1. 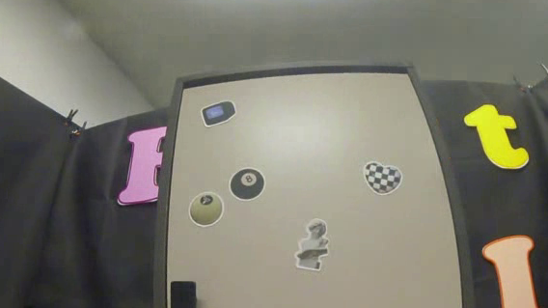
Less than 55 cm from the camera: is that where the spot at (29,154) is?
no
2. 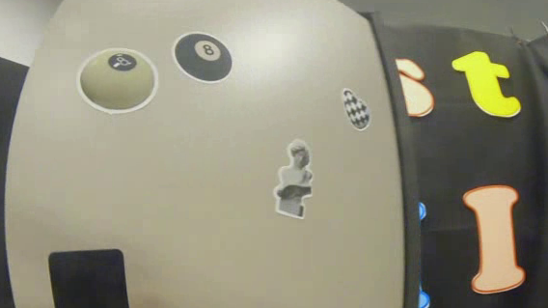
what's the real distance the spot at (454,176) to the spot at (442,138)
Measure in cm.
It's about 15.1 cm.
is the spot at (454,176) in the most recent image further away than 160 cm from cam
no
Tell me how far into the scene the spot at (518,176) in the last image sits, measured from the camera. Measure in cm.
About 85.5 cm from the camera.
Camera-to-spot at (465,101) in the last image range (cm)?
Maybe 99.1 cm.
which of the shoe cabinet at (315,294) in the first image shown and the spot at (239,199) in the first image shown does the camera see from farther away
the spot at (239,199) in the first image shown
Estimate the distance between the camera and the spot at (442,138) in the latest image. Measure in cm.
It's about 96.6 cm away.
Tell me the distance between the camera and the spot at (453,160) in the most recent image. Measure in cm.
I'd say 93.3 cm.
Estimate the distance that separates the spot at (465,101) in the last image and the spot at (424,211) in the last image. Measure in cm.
I'd say 50.2 cm.
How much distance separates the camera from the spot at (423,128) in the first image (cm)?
It's 40.1 cm away.
